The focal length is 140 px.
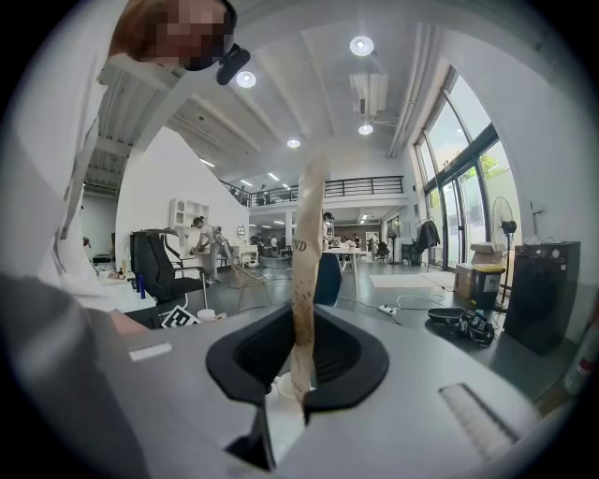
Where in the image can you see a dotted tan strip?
(304, 281)

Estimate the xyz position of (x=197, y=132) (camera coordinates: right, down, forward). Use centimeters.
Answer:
(-476.7, -467.6, 461.1)

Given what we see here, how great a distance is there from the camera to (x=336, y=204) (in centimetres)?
595.1

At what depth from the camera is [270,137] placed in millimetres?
6074

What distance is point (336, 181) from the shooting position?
6.132 meters

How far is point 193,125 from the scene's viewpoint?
4.273 metres

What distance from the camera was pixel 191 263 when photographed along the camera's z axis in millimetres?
2812

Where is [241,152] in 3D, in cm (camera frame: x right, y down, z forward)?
(-341.3, -465.2, 679.5)

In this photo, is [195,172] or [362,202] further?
[362,202]

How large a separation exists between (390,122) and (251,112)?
215.48 inches

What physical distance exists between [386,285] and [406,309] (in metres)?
1.059

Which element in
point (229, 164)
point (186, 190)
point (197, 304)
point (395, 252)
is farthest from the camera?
point (229, 164)

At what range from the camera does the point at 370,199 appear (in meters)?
5.486

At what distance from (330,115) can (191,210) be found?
5.918 metres

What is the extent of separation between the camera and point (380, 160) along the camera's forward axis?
551.8 cm

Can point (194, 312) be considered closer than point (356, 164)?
Yes

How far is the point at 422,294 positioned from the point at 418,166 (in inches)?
183.74

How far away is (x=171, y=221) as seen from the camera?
2592 millimetres
